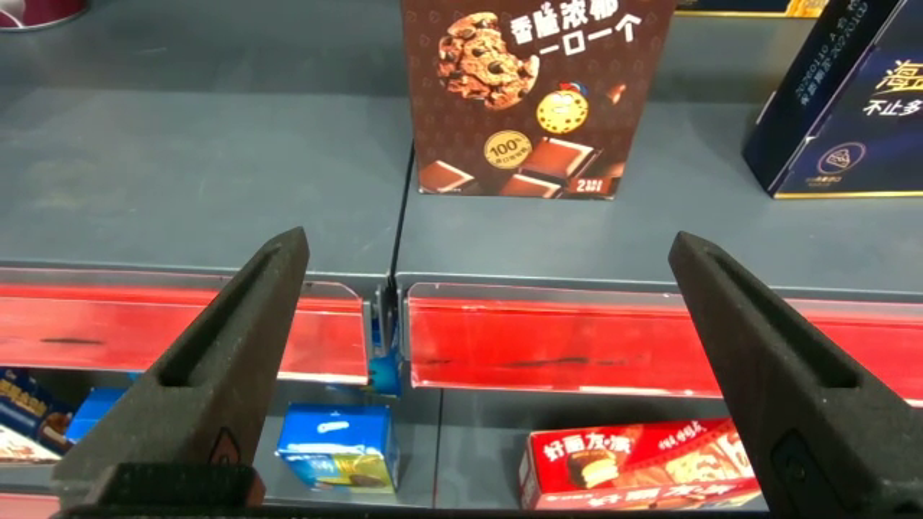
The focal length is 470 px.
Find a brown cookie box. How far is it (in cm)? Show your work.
Pixel: (537, 94)
Endpoints: (411, 100), (645, 100)
Span in pixels = 645 - 411 = 234 px
Physical span ≈ 9.2 cm
Distance from the camera = focal length · physical span / span in pixels = 470 · 9.2 / 234 = 18.5 cm
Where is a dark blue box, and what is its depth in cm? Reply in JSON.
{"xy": [844, 94], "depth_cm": 18.2}
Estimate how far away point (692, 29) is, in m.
0.319
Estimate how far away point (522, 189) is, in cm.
21.7
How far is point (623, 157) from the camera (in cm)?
20.3
